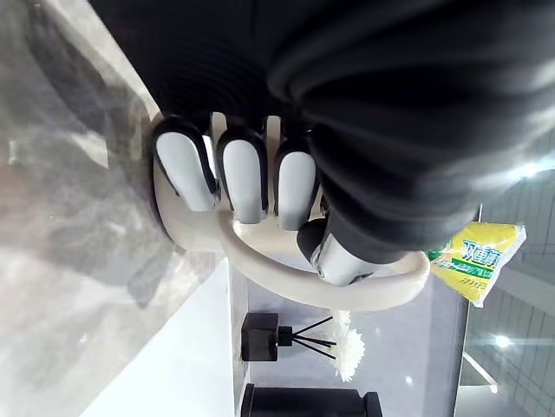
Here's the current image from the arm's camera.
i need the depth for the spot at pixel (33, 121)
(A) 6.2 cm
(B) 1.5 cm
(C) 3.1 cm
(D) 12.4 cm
A
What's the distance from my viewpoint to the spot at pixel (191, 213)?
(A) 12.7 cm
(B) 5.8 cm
A
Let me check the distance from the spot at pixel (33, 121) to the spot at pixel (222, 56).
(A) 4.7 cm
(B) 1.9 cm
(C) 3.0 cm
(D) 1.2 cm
A
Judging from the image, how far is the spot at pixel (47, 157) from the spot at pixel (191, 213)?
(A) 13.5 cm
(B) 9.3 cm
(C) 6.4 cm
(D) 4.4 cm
C
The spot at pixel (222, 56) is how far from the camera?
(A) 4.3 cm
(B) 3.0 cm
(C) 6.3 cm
C
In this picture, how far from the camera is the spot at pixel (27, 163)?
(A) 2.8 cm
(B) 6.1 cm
B
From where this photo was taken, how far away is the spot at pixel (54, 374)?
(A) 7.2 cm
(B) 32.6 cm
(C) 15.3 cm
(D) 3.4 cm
A
